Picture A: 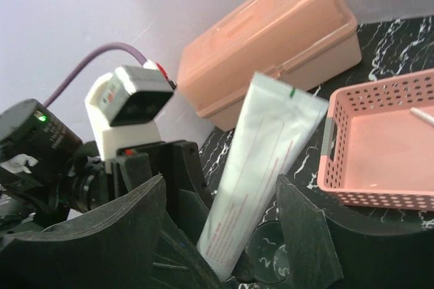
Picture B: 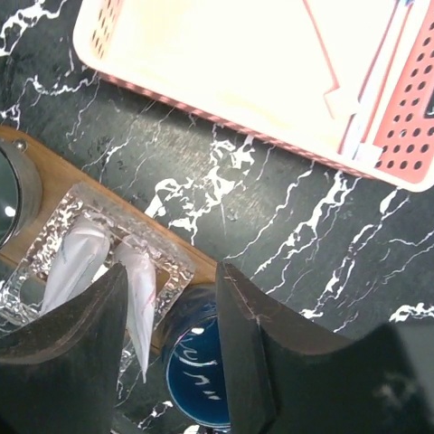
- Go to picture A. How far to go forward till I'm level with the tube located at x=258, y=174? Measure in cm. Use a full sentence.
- In the gripper's forward direction, the gap from the tips to the tube located at x=258, y=174 measures 0.7 centimeters.
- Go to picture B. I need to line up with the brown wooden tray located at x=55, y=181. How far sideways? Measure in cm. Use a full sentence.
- Laterally, the brown wooden tray located at x=55, y=181 lies away from the gripper tips by 9.1 centimeters left.
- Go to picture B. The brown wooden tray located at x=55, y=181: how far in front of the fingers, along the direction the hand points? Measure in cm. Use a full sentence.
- The gripper's remaining advance to be level with the brown wooden tray located at x=55, y=181 is 15.2 centimeters.
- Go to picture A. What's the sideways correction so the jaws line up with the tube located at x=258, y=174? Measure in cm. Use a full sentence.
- Centering the tool tip on the tube located at x=258, y=174 calls for a sideways translation of 2.9 centimeters right.
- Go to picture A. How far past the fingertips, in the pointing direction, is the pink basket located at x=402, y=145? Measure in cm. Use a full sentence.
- Moving straight along its axis, the tool tip reaches the level of the pink basket located at x=402, y=145 after 20.2 centimeters.
